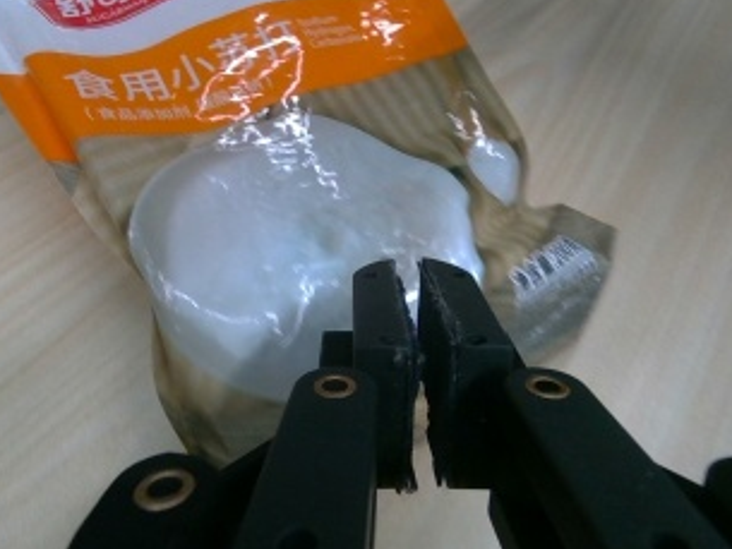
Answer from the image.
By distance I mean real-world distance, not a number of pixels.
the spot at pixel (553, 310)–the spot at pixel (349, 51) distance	10.6 centimetres
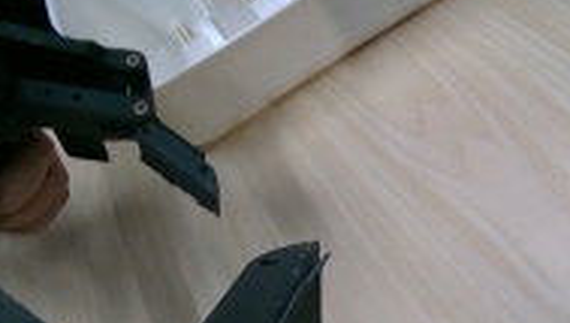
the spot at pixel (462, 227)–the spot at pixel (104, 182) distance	23.9 centimetres
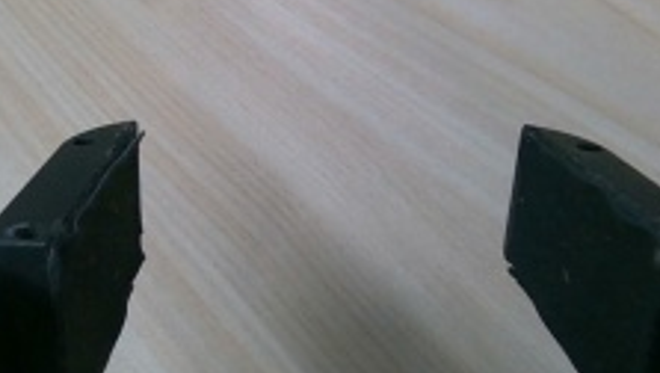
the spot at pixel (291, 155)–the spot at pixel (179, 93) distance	3.4 centimetres
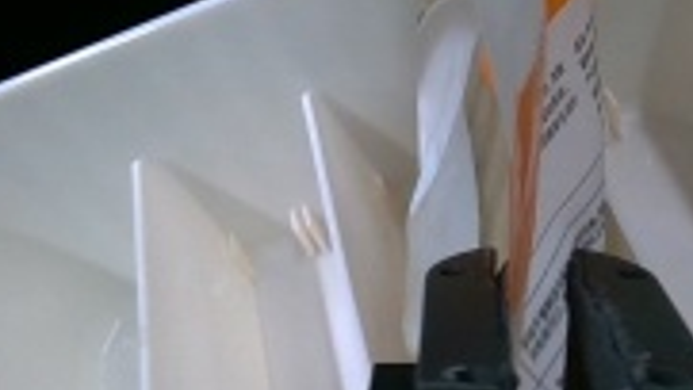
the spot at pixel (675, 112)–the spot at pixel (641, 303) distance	17.8 centimetres
